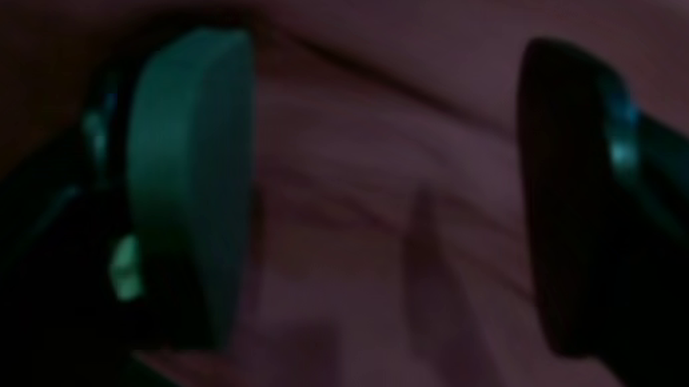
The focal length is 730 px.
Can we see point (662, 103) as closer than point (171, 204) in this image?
No

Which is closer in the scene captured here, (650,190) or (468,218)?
(650,190)

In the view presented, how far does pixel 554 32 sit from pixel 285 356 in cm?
12.9

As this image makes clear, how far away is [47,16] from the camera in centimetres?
25.5

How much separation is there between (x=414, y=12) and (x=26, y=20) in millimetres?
136

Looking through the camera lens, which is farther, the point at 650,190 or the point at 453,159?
the point at 453,159

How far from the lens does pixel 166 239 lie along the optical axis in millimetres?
84

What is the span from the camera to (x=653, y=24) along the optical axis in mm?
212

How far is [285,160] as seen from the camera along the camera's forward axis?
227 mm

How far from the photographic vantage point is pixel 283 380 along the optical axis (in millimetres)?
229

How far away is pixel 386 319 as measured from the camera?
0.224 m

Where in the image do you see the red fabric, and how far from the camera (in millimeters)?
(387, 14), 227 millimeters

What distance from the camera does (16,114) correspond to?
255mm

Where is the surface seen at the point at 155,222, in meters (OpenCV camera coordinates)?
(-0.021, 0.003, 0.083)

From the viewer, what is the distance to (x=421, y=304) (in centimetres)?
22.3

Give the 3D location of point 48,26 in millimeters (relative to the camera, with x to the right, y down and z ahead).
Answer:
(-102, -58, 255)

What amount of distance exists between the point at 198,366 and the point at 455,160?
0.104 m
